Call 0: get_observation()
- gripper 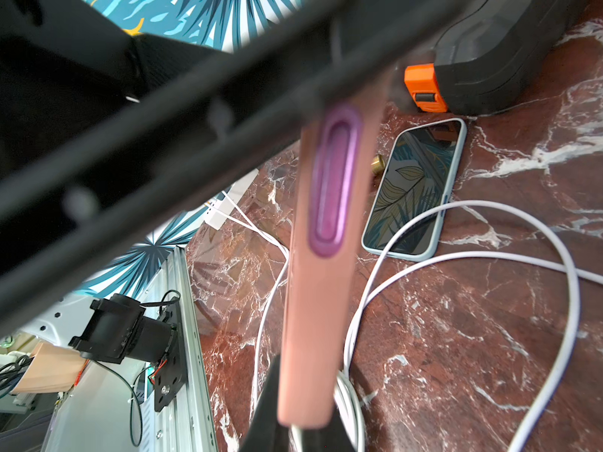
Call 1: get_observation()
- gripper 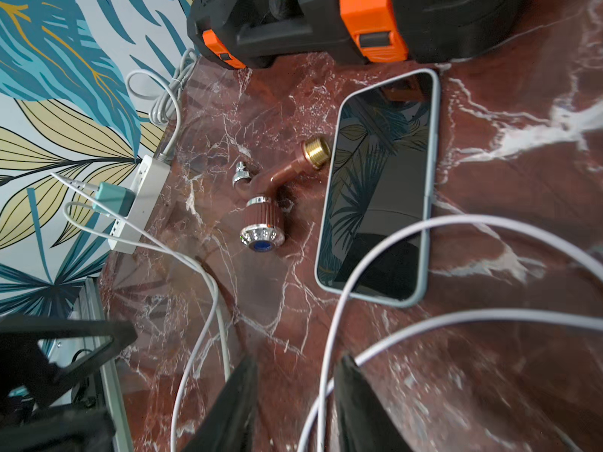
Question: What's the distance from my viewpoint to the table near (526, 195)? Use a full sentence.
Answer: Along the camera's viewing axis, the table near (526, 195) is 135 mm out.

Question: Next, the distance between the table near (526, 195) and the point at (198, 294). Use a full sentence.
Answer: The distance from the table near (526, 195) to the point at (198, 294) is 292 mm.

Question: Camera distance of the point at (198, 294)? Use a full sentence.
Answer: The distance between the lens and the point at (198, 294) is 286 mm.

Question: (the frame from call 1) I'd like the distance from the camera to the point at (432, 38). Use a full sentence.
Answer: The z-distance from the camera to the point at (432, 38) is 155 mm.

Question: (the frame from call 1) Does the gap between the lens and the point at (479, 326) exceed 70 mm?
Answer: yes

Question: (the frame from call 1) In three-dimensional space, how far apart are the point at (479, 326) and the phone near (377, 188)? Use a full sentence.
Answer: As the crow flies, the point at (479, 326) to the phone near (377, 188) is 93 mm.

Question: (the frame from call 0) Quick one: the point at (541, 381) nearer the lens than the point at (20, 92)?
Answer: no

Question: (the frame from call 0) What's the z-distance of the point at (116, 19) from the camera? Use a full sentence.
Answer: The camera sees the point at (116, 19) at a depth of 493 mm.

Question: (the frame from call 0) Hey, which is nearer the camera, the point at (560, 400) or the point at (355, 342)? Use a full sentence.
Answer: Between the point at (560, 400) and the point at (355, 342), the one that comes first in depth is the point at (560, 400).

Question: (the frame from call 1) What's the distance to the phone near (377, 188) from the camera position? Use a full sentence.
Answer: The image puts the phone near (377, 188) at a depth of 178 mm.

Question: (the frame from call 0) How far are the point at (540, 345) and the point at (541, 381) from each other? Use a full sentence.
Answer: The distance of the point at (540, 345) from the point at (541, 381) is about 19 mm.

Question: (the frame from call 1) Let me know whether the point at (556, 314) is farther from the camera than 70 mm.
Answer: yes

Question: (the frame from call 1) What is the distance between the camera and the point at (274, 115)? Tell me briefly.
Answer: The depth of the point at (274, 115) is 288 mm.

